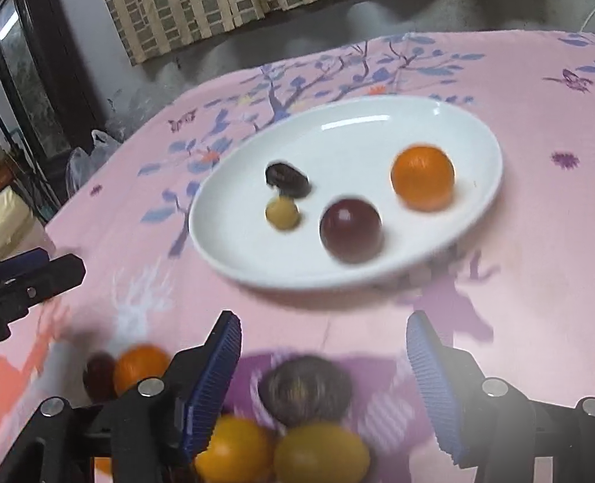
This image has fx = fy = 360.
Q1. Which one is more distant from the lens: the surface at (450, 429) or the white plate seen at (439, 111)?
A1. The white plate seen at (439, 111)

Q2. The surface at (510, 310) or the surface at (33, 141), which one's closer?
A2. The surface at (510, 310)

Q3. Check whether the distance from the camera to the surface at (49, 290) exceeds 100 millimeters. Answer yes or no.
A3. Yes

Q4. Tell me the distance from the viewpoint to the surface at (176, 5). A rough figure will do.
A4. ~978 millimeters

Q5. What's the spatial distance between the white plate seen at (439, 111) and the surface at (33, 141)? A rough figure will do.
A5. ~2021 millimeters

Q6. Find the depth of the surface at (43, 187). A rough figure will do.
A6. ~1737 millimeters

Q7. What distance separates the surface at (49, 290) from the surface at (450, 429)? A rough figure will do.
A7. ~192 millimeters

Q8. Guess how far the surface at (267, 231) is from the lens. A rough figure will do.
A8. ~287 millimeters

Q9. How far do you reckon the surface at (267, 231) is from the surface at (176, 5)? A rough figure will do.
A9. ~1124 millimeters

